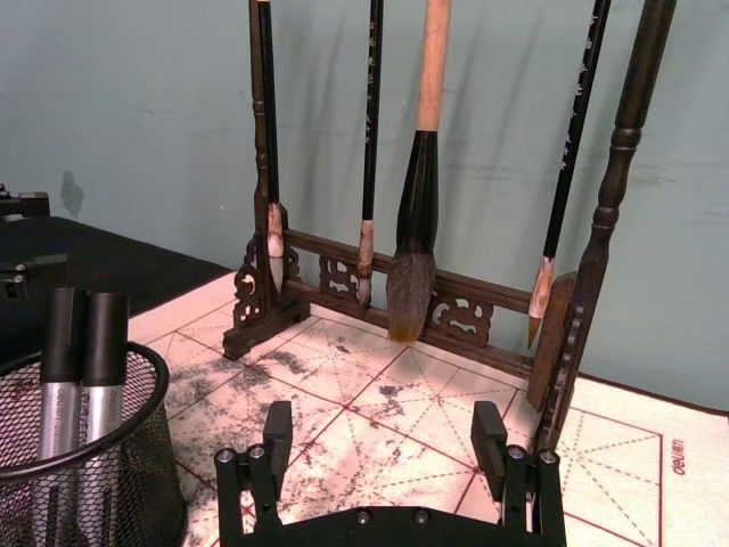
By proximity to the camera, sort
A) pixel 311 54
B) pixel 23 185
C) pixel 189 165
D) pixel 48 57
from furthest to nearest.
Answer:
pixel 23 185 → pixel 48 57 → pixel 189 165 → pixel 311 54

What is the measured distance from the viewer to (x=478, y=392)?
0.345 m

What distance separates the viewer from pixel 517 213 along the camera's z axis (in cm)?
36.5

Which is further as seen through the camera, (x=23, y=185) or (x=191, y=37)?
(x=23, y=185)

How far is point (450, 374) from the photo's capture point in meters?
0.365

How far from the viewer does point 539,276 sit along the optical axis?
0.251 metres

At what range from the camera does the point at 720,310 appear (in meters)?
0.315

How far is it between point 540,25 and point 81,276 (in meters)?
0.529

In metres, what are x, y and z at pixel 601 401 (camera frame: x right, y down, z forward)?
(0.181, 0.097, 0.337)

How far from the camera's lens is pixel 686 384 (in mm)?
339

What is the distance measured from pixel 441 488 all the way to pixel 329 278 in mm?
171

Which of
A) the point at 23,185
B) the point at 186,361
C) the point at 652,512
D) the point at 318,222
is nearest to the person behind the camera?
the point at 652,512

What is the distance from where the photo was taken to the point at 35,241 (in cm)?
62.0

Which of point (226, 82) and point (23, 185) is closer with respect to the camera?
point (226, 82)

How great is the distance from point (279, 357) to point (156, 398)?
191 mm

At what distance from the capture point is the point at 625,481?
270mm

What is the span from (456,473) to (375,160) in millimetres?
202

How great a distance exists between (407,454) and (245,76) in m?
0.395

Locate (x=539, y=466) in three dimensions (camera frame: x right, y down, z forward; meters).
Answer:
(0.052, 0.057, 0.131)

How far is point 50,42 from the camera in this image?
59.4cm

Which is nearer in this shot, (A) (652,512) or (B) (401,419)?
(A) (652,512)

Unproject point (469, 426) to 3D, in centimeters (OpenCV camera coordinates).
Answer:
(7.5, 10.6, 31.1)

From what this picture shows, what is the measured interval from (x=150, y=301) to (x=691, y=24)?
503 mm
